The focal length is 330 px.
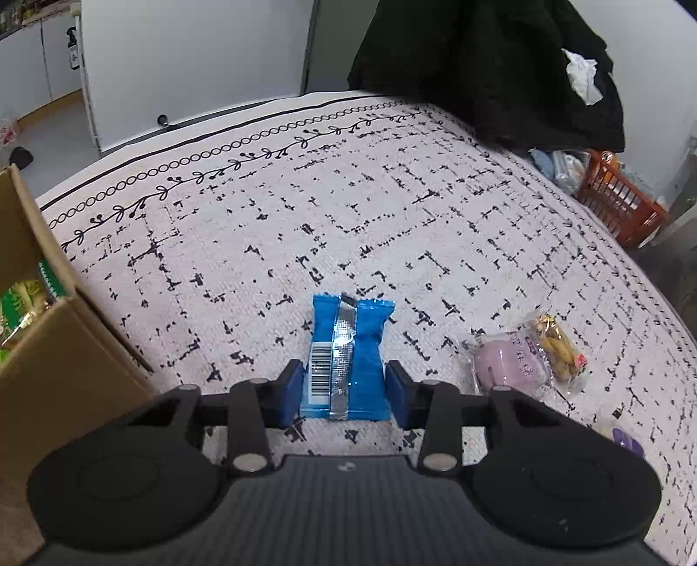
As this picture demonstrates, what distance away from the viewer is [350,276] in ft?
0.69

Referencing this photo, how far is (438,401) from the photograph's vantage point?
0.292 feet

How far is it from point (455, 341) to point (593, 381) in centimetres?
12.3

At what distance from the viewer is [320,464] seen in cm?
6.0

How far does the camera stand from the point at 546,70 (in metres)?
0.31

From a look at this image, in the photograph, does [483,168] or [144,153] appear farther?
[483,168]

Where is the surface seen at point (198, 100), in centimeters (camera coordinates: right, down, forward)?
(-59.4, -77.0, 105.2)

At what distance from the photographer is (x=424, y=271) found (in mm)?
218

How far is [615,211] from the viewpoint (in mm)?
314

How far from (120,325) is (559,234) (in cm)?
38.2

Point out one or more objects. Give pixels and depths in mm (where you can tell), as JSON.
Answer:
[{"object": "cardboard box", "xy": [52, 340]}, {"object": "blue packet", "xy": [348, 356], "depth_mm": 153}, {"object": "rug", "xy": [261, 243], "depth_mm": 215}]

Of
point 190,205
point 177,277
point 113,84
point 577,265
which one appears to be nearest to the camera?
point 177,277

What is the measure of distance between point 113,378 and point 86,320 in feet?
0.10

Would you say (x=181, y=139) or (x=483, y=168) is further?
(x=483, y=168)

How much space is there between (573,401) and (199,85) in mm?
1419

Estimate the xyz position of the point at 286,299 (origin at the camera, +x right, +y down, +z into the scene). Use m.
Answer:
(-0.035, 0.006, 0.192)

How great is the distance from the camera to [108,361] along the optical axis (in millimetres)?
90

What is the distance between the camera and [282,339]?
176 millimetres
